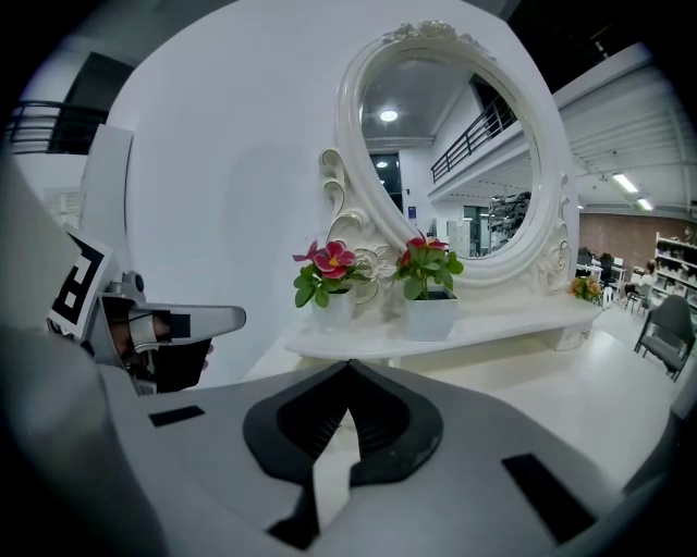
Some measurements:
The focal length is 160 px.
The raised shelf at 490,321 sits 22.9 cm from the camera.
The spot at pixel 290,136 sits 29.1 cm from the camera.
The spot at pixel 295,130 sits 28.6 cm from the camera.
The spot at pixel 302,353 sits 22.4 cm from the camera.
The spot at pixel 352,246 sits 30.2 cm from the camera.
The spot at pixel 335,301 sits 24.6 cm from the camera.
